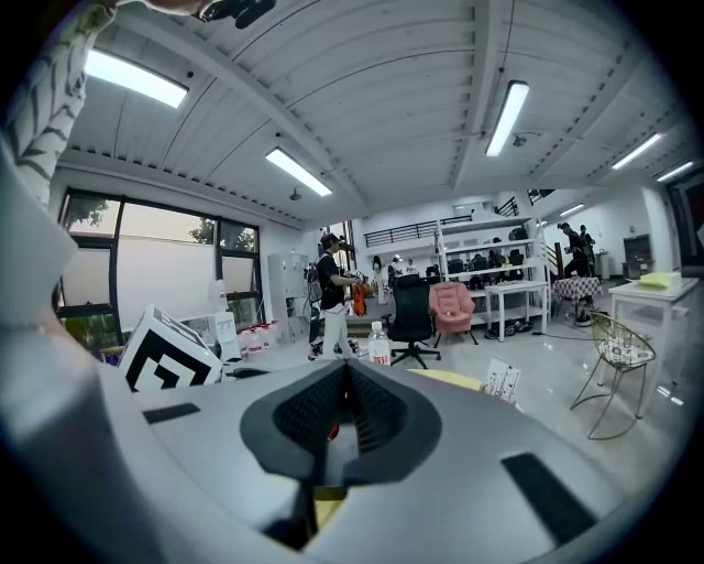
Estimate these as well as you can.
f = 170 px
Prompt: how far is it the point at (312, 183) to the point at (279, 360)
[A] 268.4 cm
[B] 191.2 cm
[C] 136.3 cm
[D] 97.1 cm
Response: [A]

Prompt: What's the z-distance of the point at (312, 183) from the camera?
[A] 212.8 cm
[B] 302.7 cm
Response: [A]

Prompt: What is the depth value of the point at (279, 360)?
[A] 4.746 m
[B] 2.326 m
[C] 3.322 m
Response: [B]

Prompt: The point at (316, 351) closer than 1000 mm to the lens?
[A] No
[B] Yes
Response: [A]

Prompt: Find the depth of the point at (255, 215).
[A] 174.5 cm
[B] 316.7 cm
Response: [B]

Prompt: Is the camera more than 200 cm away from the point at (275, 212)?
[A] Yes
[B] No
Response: [A]

